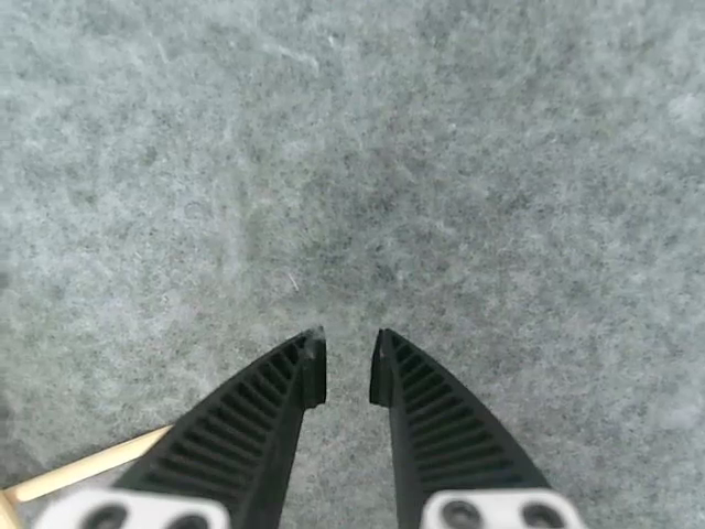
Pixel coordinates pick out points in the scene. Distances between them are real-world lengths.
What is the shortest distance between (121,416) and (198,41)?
113 millimetres

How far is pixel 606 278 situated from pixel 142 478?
123mm

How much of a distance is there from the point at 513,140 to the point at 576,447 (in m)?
0.089

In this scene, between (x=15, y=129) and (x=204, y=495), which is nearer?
(x=204, y=495)

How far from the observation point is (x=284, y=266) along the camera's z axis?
14.4cm

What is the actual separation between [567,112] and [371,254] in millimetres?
66

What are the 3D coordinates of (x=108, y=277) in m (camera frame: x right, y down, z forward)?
(-0.077, 0.004, 0.149)

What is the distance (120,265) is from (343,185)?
0.232 ft

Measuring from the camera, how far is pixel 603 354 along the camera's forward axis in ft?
0.460

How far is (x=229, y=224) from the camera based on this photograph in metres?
0.145

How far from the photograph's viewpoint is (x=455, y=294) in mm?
141

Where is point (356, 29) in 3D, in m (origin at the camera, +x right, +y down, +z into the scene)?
(-0.002, -0.066, 0.139)

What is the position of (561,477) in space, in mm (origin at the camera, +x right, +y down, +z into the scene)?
(56, 61, 143)

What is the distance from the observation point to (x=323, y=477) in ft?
0.483

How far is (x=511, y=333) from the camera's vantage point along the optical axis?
141 mm

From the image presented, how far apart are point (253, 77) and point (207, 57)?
15mm

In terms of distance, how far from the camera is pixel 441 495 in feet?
0.254

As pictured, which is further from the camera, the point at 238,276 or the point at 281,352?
the point at 238,276

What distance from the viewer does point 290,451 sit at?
0.104m

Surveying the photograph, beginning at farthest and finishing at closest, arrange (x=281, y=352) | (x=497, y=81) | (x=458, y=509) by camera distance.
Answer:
(x=497, y=81), (x=281, y=352), (x=458, y=509)

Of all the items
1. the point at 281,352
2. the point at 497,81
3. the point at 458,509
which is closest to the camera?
the point at 458,509

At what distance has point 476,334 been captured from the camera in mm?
142

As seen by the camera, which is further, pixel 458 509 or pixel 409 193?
pixel 409 193
